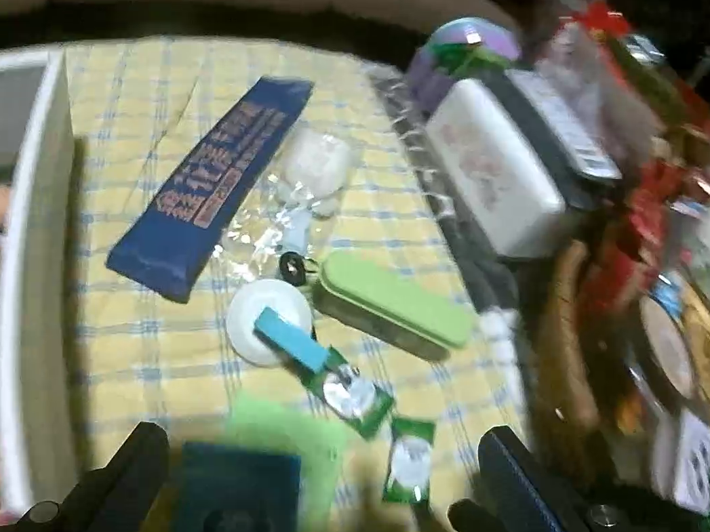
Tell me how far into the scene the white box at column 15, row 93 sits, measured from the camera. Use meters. 0.191 m
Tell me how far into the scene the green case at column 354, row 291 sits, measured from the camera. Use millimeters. 251 mm
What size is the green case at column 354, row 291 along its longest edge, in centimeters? 10.4 cm
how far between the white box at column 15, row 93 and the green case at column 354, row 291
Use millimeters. 265 mm
